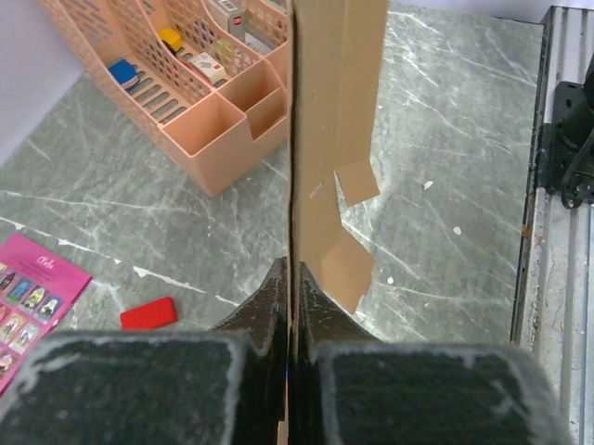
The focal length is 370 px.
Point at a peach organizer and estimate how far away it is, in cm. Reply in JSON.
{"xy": [104, 32], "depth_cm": 55.1}
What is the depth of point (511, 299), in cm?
39.8
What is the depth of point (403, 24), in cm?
62.0
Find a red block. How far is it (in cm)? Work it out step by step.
Position in the image: (158, 314)
Edge pixels: (122, 327), (175, 307)
Span in the image = sqrt((175 - 122)^2 + (327 - 307)^2) = 57 px
Actual span ≈ 6.0 cm
Depth = focal length * actual span / span in the image = 370 * 6.0 / 57 = 38.9 cm
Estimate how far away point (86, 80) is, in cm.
60.1
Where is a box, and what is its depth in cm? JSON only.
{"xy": [227, 13], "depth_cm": 54.4}
